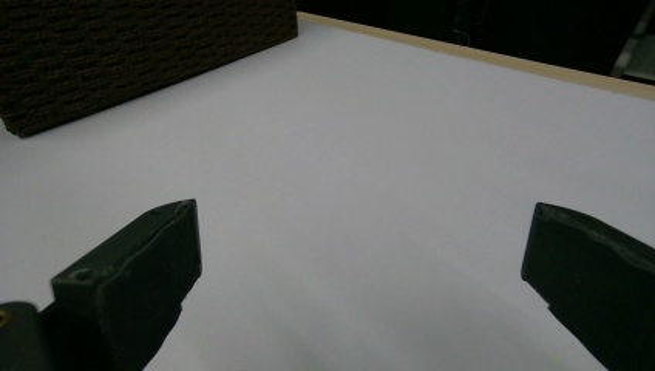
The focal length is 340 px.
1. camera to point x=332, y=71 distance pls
approx. 16.2 in
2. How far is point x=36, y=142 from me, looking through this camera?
approx. 13.1 in
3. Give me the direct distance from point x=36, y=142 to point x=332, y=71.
approx. 12.7 in
